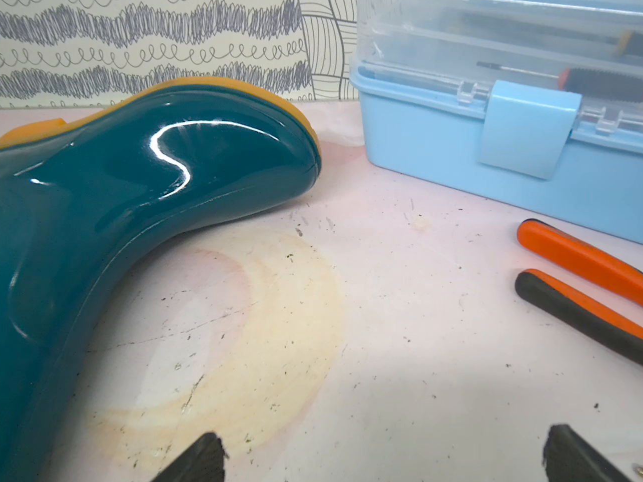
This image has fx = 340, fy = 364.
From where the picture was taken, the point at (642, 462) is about 128 mm away.
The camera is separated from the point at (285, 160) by 238 mm.
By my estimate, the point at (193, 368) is 198 mm from the camera.
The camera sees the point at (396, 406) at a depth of 165 mm.
